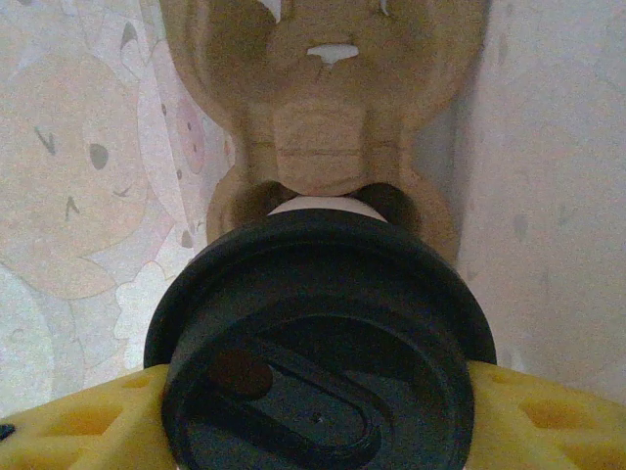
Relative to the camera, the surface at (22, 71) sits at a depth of 17.9 centimeters.
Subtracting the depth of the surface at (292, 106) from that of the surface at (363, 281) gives -4.9 centimeters.
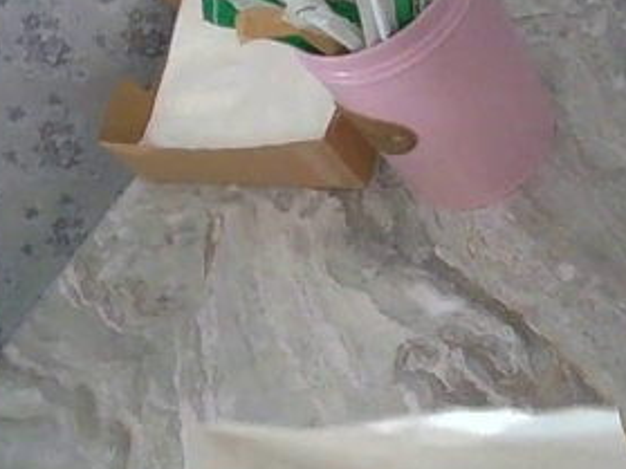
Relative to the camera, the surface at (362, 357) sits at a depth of 53.1 centimeters.
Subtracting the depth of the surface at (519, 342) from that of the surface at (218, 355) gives 10.4 centimeters.
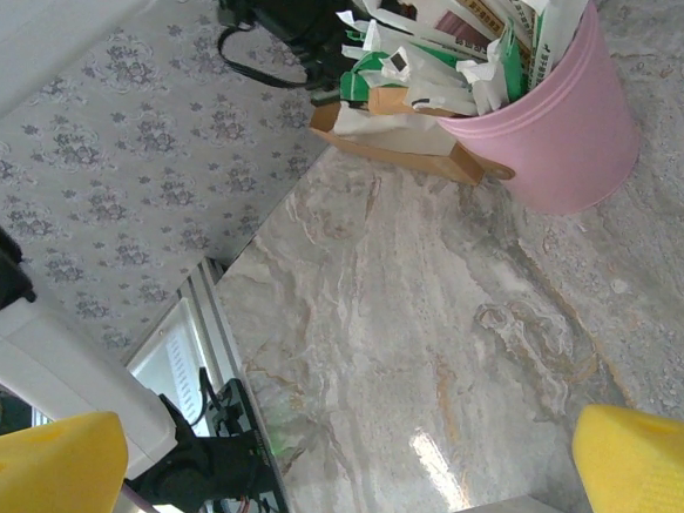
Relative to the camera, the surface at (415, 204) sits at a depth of 47.0 centimeters.
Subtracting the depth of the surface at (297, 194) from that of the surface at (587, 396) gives -27.8 centimeters.
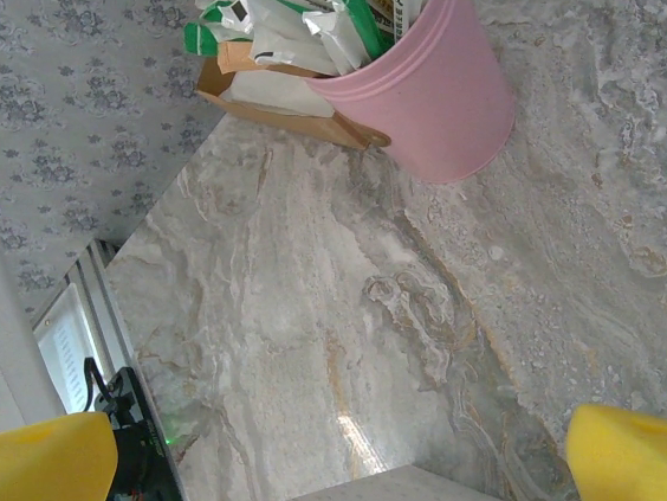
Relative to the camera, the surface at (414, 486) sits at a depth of 27.6 centimeters.
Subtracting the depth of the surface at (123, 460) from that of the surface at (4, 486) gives -37.7 centimeters.
